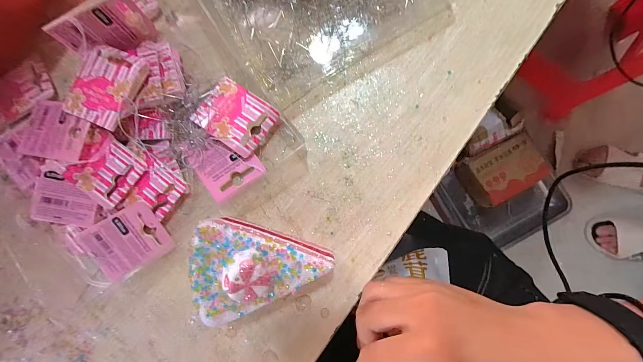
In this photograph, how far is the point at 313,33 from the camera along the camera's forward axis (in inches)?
9.03

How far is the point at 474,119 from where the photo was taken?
0.22 meters

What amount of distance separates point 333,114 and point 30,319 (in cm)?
30.0

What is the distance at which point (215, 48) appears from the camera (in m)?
0.24

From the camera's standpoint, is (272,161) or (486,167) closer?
(272,161)

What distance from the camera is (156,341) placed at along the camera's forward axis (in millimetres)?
224

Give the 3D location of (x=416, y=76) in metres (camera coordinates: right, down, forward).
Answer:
(0.076, -0.083, 0.226)

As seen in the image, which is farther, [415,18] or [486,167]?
[486,167]

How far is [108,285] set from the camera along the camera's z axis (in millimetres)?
228

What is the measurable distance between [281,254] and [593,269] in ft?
3.61

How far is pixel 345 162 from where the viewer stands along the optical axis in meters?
0.22

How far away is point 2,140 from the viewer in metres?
0.23

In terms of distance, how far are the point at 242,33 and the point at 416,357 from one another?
26.0cm

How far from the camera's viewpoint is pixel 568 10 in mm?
872

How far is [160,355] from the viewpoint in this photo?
22.3 cm

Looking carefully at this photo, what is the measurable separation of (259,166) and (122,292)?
0.15 meters

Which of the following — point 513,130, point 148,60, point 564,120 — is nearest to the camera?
point 148,60

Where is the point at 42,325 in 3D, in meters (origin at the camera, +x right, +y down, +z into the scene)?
(-0.228, 0.118, 0.232)

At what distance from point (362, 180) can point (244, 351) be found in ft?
0.53

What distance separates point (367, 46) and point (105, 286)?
28.5 centimetres

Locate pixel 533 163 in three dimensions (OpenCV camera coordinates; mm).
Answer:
(593, -48, 798)

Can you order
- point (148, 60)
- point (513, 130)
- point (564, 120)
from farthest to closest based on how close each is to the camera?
point (564, 120) > point (513, 130) > point (148, 60)

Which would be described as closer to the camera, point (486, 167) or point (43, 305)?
point (43, 305)
